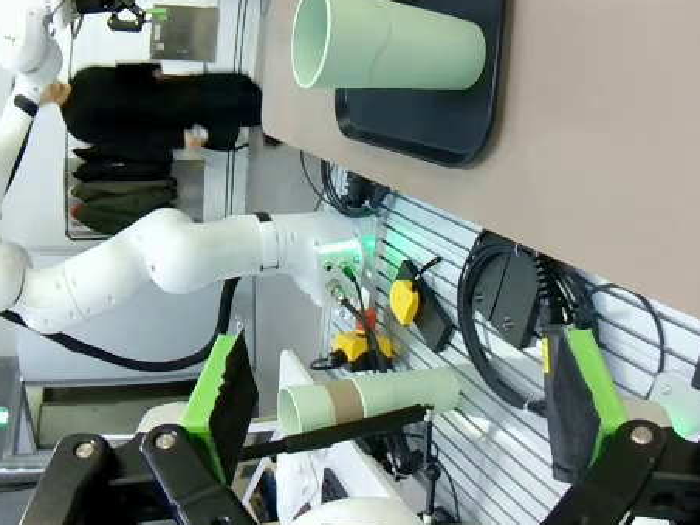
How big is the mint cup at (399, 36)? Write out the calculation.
Physical size ~ 17.2 cm
Edges: (293, 35), (483, 38)
Size in pixels = sqrt((483 - 293)**2 + (38 - 35)**2) = 190 px
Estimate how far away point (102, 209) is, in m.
3.61
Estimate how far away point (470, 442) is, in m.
0.75
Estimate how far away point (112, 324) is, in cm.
391.7
